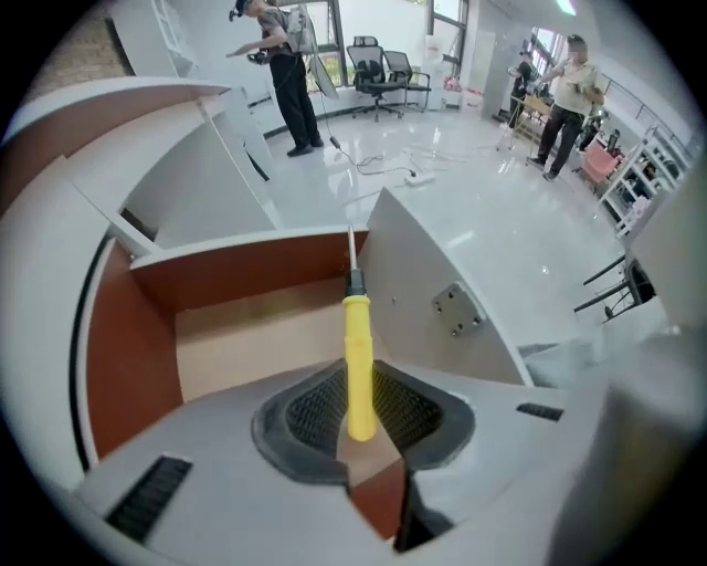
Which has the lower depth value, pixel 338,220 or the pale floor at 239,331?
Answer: The pale floor at 239,331
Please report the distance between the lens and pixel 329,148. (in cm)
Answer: Approximately 134.6 centimeters
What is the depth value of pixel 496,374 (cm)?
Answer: Approximately 10.3 centimeters
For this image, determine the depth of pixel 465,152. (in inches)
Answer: Approximately 48.8 inches
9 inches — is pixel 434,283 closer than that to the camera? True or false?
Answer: True
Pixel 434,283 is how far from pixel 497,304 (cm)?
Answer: Approximately 77.5 centimeters
